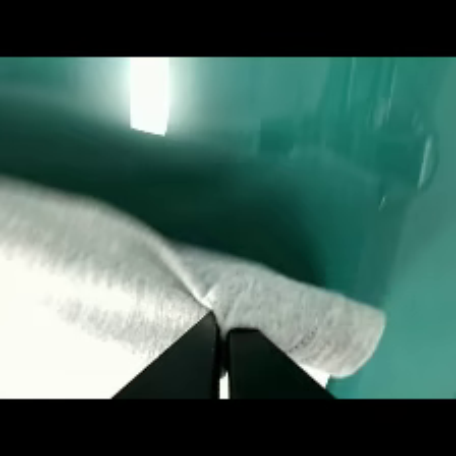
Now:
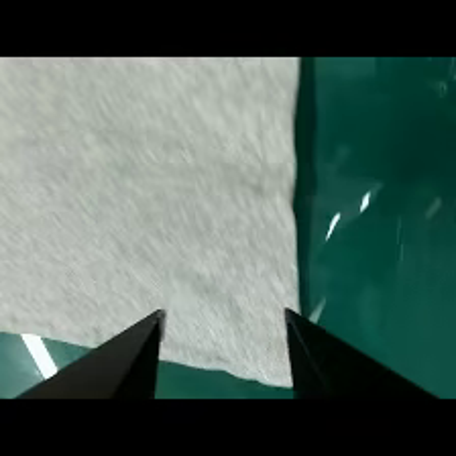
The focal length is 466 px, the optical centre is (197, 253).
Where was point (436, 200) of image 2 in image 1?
out of view
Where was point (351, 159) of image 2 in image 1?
out of view
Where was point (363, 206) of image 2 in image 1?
out of view
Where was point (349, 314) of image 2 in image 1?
out of view
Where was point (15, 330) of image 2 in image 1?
out of view
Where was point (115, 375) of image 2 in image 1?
on the gripper
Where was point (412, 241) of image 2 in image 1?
out of view
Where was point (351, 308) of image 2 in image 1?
out of view
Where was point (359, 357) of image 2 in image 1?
on the gripper
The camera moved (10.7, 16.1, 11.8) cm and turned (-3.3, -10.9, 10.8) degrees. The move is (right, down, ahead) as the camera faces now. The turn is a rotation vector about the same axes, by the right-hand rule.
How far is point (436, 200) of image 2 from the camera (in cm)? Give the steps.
Match in image 1: out of view, so can't triangulate
Estimated depth ≈ 19.6 cm
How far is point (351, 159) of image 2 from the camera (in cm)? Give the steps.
Match in image 1: out of view, so can't triangulate
Estimated depth ≈ 19.8 cm
